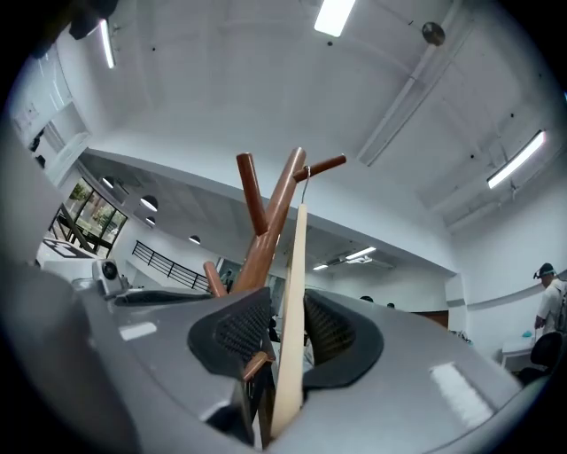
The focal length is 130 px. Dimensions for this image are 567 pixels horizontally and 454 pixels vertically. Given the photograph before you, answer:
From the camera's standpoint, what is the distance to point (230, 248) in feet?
20.026

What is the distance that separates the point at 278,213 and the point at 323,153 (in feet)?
5.870

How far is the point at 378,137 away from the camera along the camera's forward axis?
55.66 inches

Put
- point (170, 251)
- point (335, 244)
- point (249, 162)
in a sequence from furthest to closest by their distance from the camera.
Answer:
point (170, 251) → point (335, 244) → point (249, 162)

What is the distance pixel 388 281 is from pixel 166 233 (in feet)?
32.259

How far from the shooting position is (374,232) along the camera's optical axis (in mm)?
1252

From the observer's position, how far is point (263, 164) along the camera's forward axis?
4.299 feet

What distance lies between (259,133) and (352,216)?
155.3cm

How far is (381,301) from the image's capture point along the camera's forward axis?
10.815 feet

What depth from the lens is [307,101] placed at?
138.6 centimetres

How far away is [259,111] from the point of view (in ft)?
5.294

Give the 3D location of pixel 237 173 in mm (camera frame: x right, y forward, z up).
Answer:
(-469, 1181, 490)

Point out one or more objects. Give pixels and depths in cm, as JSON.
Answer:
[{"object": "coat rack", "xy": [265, 233], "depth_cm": 15.0}]

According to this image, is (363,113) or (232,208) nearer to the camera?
(363,113)

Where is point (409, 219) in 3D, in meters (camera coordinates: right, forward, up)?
(1.779, 1.524, 0.075)

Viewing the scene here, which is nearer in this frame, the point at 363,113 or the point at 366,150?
the point at 363,113

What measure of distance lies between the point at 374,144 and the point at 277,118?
57.13 inches

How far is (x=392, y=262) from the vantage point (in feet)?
11.348
